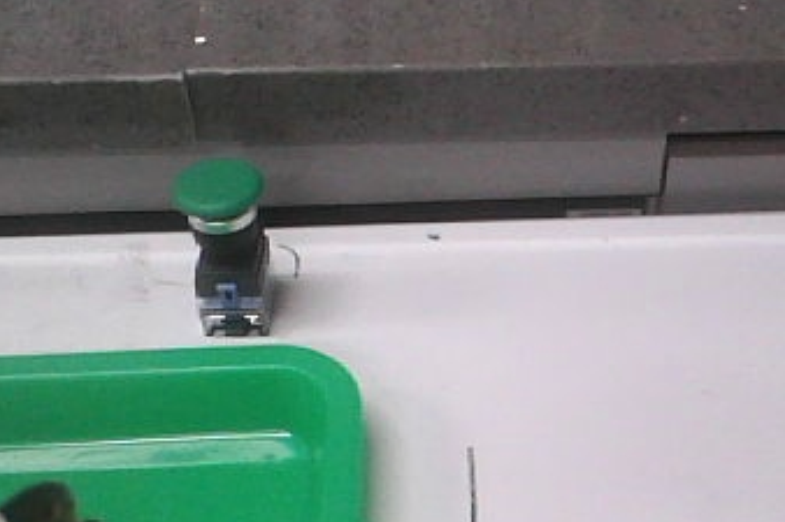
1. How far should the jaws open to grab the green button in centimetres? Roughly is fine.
4 cm
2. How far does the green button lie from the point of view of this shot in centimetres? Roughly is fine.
48 cm
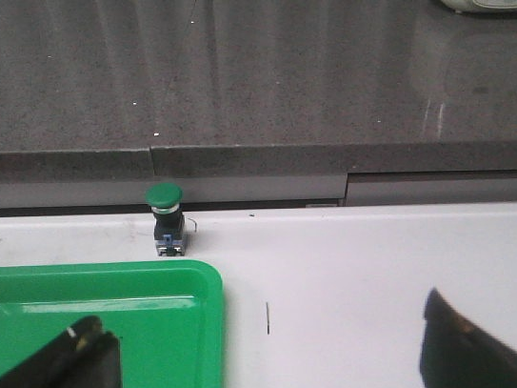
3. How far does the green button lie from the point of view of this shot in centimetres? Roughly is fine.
48 cm
